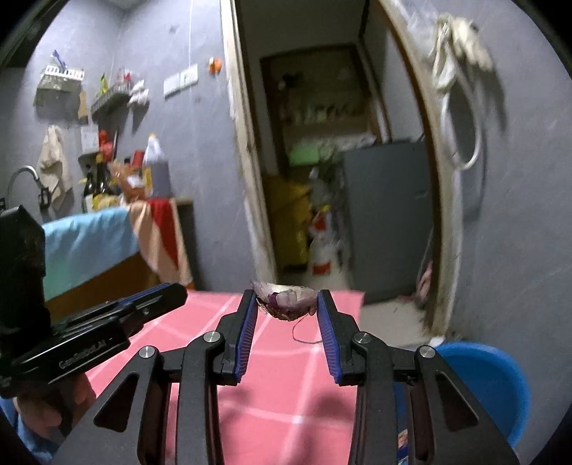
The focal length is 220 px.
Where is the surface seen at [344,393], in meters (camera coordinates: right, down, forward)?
(0.063, 0.162, 0.181)

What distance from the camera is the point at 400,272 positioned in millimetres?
1061

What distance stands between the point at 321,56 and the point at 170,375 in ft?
7.882

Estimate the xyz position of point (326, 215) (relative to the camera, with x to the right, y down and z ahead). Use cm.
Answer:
(32.2, -17.0, 163.3)

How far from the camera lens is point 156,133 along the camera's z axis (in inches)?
28.56

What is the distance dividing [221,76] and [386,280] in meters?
1.235

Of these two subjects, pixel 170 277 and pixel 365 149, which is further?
pixel 365 149

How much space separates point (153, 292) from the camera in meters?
0.136

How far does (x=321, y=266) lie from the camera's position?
1654mm

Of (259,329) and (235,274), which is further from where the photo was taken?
(235,274)

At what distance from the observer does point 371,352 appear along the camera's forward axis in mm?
68

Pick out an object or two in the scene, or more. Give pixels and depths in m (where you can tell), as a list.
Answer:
- round blue plastic bin [497, 386]
- papery purple onion peel [286, 302]: 0.109 m

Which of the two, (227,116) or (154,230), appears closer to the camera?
(154,230)

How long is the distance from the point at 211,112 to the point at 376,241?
943 millimetres

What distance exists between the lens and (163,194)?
620mm

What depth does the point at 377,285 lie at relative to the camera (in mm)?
1104

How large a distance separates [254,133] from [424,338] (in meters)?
1.127

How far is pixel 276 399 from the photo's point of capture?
190mm
